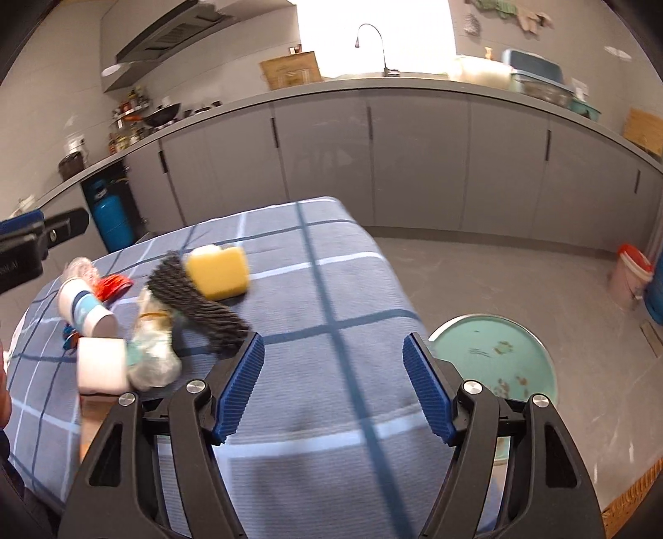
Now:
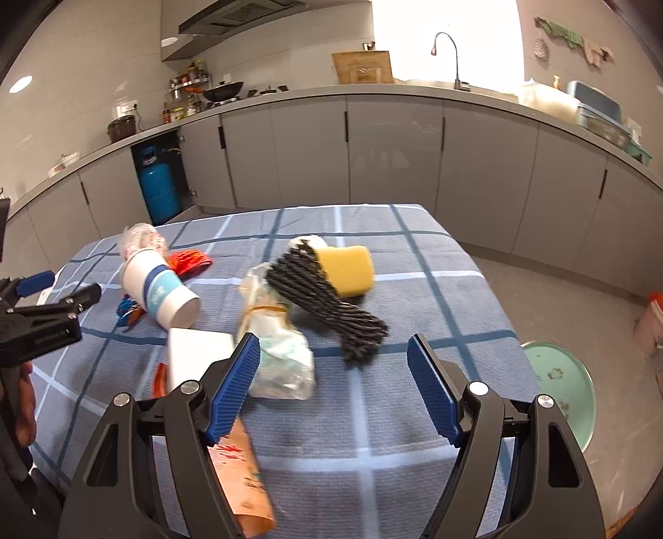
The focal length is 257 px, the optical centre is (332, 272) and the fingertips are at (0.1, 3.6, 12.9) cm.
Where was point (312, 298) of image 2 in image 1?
[180, 301]
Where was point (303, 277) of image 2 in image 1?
[171, 283]
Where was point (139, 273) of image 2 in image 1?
[67, 299]
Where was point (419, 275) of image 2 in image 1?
[304, 266]
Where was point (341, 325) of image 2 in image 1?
[205, 322]
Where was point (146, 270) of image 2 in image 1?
[72, 296]
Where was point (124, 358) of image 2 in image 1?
[69, 376]
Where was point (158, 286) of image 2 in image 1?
[80, 309]
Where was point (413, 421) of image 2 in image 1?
[270, 412]
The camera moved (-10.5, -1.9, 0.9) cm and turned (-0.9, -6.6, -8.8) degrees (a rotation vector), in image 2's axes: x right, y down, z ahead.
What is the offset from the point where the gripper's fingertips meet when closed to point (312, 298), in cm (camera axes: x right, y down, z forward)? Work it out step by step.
Same point in image 1: (180, 301)
Lens distortion: too large to triangulate
Depth by eye ~ 22.0 cm
Right of the camera = (x - centre x) * depth / focal length = (312 - 332) * 22.0 / 257 = -1.7 cm
Down from the camera = (y - centre y) * depth / focal length = (298 - 272) * 22.0 / 257 = 2.2 cm
From the fingertips = (right, down, depth) - fingertips = (-1.7, 2.2, 22.0) - (0.1, 3.6, 12.9) = (-1.8, -1.4, 9.1) cm
Between the fingers? no
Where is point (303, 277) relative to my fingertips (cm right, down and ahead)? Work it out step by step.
Same point in image 1: (171, 283)
Lens distortion: too large to triangulate
Depth by eye ~ 22.0 cm
Right of the camera = (x - centre x) * depth / focal length = (303 - 332) * 22.0 / 257 = -2.5 cm
Down from the camera = (y - centre y) * depth / focal length = (277 - 272) * 22.0 / 257 = 0.4 cm
From the fingertips = (right, down, depth) - fingertips = (-2.5, 0.4, 22.0) - (0.1, 3.6, 12.9) = (-2.6, -3.2, 9.1) cm
Between the fingers? no
